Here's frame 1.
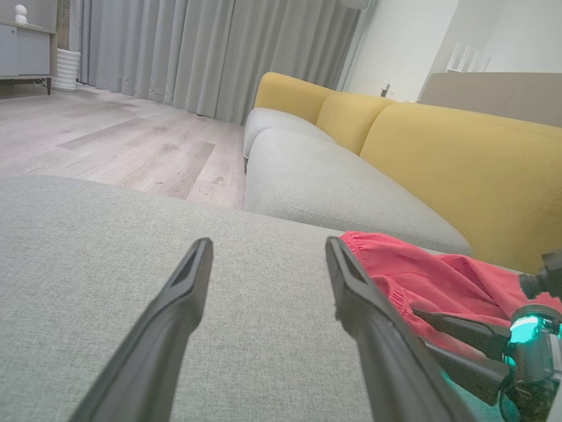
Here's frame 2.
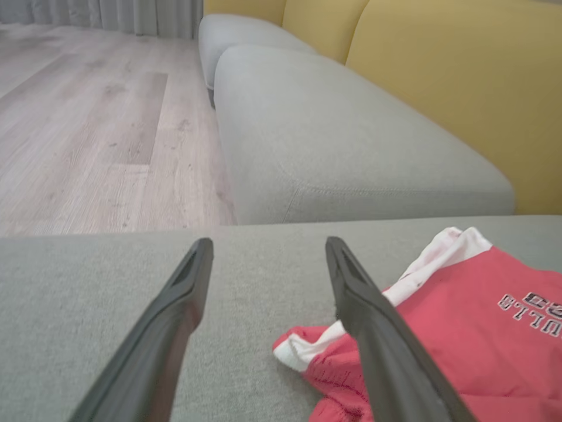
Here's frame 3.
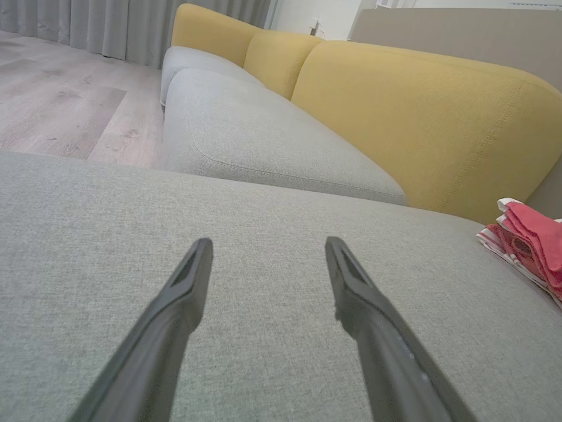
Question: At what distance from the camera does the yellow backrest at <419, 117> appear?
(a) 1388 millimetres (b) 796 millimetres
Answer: (b)

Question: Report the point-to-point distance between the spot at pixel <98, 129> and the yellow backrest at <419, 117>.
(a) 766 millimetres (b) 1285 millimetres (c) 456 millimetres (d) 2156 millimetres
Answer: (b)

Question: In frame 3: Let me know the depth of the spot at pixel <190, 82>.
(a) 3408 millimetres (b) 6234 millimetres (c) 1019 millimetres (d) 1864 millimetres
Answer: (c)

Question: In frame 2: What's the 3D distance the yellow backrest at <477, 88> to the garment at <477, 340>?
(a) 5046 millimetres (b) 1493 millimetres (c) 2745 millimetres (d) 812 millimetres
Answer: (d)

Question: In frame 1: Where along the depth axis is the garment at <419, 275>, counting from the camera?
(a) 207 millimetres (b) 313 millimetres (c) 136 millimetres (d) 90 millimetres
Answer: (b)

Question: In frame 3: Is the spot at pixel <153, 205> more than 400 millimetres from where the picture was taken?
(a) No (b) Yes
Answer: (a)

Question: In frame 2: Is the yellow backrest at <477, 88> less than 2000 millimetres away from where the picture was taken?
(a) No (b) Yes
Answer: (b)

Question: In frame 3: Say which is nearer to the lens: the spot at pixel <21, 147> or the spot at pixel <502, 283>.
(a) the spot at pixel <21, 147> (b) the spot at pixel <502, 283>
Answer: (b)

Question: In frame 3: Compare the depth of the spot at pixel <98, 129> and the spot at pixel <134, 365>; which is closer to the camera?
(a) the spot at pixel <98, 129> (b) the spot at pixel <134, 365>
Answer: (b)

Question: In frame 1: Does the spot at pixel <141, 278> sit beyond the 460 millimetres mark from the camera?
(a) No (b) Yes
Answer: (a)

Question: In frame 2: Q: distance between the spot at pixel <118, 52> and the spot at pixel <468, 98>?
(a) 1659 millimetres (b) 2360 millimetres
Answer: (b)

